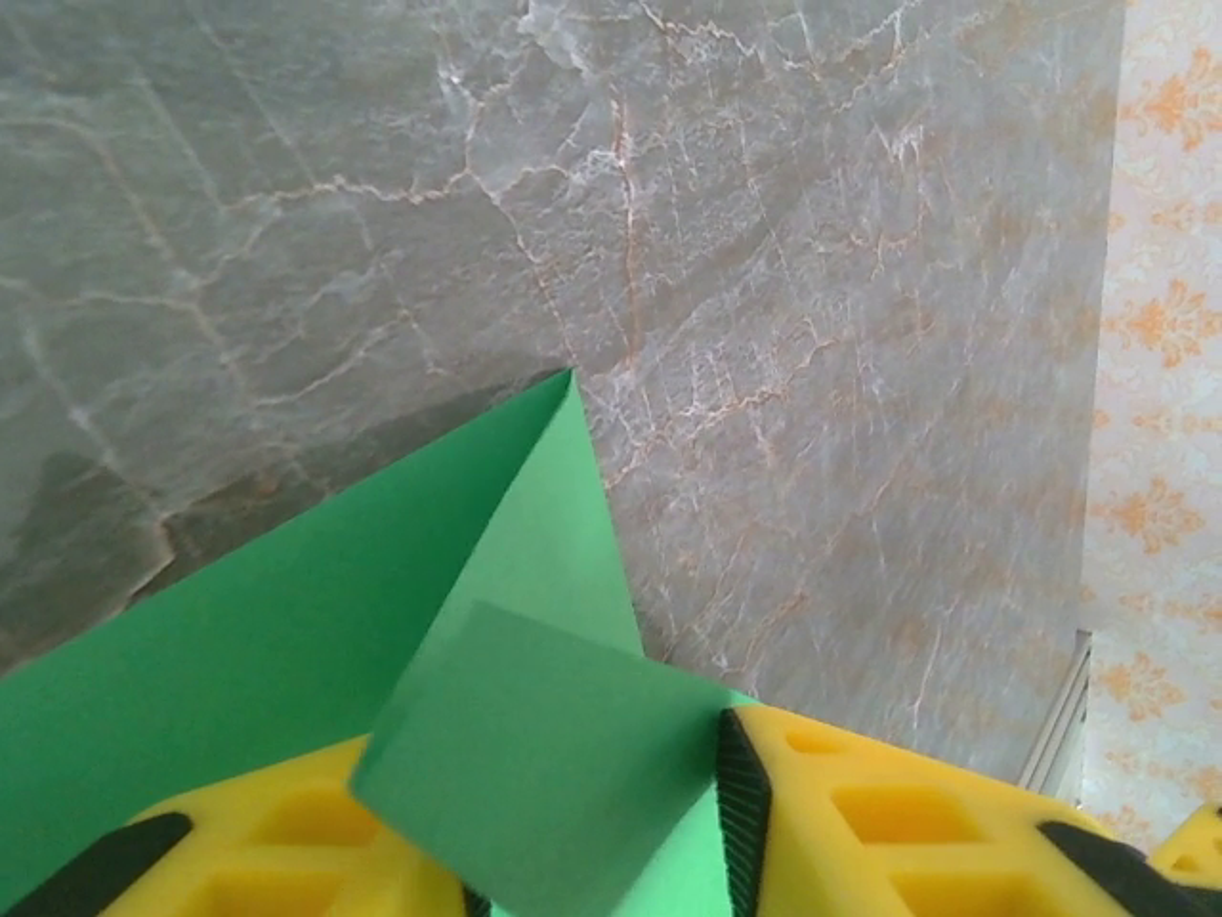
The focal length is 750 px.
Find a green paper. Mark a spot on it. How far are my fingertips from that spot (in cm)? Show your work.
Where the fingertips would meet: pixel (611, 738), depth ≈ 9.4 cm
Green paper: pixel (545, 755), depth ≈ 6.5 cm
Ahead = object depth − fingertip depth = 6.5 − 9.4 = -2.9 cm
Right of the fingertips ≈ -0.6 cm
Down from the fingertips ≈ -0.9 cm
Distance = √(ahead² + right² + down²) = √((-2.9)² + (-0.6)² + (-0.9)²) = 3.1 cm
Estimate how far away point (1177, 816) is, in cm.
58.8
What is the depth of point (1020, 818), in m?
0.06
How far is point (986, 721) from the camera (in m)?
0.36
